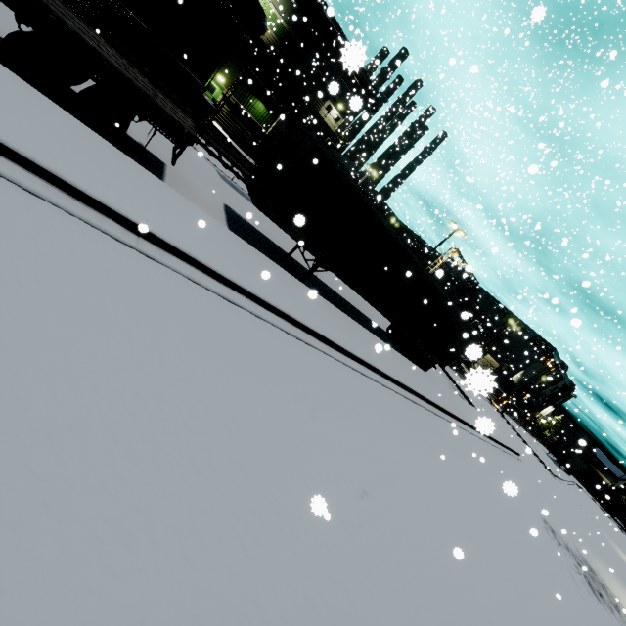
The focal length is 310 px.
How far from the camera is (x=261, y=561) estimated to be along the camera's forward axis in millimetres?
3115

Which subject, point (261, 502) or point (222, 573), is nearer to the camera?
point (222, 573)

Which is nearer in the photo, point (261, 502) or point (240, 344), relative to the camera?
point (261, 502)

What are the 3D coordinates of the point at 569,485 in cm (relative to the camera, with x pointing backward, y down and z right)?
(-4531, 2499, 3717)

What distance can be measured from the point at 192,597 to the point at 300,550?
4.62 feet

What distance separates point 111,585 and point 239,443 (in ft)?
6.12

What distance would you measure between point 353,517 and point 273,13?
136 ft

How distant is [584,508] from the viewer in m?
37.0

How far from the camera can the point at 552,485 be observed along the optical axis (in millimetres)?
27938

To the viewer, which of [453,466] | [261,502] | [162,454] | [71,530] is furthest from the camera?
[453,466]

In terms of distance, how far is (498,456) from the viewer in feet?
58.0

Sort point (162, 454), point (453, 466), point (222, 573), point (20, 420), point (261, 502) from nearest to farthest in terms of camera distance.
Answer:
1. point (20, 420)
2. point (222, 573)
3. point (162, 454)
4. point (261, 502)
5. point (453, 466)

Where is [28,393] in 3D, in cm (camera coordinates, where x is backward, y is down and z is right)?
(-262, 68, -238)

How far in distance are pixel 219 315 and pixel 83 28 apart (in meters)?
7.77

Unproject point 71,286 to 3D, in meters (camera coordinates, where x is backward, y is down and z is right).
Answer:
(-3.71, -0.32, -2.86)

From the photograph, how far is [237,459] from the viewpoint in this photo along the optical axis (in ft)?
12.3

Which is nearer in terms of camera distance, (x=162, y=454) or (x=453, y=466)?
(x=162, y=454)

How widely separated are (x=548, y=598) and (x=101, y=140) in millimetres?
15540

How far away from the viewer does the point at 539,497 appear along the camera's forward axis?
1841 centimetres

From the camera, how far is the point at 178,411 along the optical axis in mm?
3611

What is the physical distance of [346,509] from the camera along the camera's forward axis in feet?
15.2

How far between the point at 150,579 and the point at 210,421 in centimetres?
166

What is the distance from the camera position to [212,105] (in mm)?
16359
